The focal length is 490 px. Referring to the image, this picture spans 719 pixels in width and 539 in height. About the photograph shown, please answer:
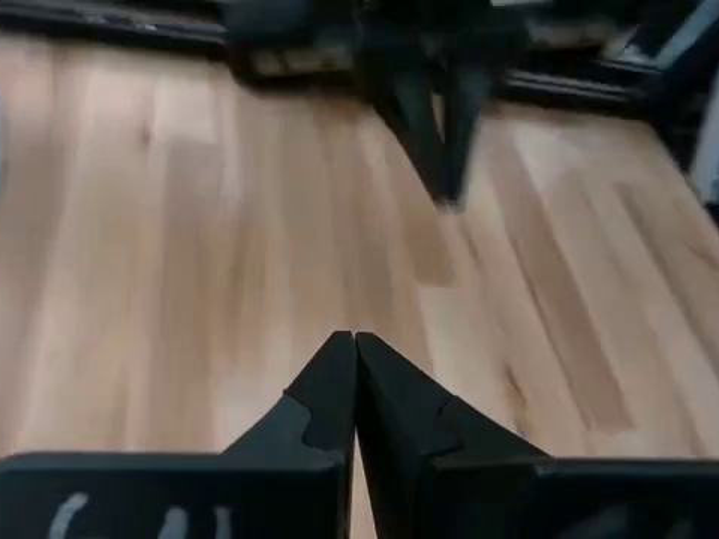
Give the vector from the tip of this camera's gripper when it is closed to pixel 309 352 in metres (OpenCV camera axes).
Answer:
(-0.029, 0.027, 0.164)

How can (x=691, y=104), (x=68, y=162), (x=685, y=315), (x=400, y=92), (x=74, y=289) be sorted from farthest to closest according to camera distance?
(x=691, y=104) > (x=685, y=315) > (x=68, y=162) > (x=74, y=289) > (x=400, y=92)

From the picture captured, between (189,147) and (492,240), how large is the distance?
0.736ft

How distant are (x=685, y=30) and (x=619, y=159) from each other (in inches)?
6.21

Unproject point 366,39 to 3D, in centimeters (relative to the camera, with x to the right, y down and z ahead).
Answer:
(0.3, -10.1, 21.5)

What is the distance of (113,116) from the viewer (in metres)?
0.315

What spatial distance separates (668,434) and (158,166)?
14.55 inches

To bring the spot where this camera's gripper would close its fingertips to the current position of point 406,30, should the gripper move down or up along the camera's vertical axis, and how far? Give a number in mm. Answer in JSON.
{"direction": "up", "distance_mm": 124}

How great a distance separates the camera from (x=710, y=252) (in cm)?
43.7

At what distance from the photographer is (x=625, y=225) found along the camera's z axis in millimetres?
421

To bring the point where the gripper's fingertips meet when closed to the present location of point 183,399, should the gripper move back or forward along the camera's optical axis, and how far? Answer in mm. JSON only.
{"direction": "forward", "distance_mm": 129}

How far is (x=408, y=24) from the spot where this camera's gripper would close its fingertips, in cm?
16.5

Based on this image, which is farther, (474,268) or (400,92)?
(474,268)

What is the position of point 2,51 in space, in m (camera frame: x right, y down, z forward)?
(-0.247, -0.151, 0.313)

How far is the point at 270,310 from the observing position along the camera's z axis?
0.280 meters

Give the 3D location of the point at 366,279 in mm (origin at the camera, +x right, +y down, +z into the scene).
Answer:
(4, 6, 312)

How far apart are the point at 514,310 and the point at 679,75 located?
35.5 centimetres

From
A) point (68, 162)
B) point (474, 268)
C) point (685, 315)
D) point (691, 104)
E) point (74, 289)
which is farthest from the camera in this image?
point (691, 104)

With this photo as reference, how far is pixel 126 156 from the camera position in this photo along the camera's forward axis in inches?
11.90

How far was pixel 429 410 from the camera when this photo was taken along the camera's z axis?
0.232ft

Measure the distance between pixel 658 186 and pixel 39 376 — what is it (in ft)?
1.669

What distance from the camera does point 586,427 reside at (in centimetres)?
30.6

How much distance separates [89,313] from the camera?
246 mm

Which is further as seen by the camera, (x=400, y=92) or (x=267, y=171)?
(x=267, y=171)

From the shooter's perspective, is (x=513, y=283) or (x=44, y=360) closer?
(x=44, y=360)

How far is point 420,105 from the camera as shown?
0.217 m

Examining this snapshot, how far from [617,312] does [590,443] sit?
0.110m
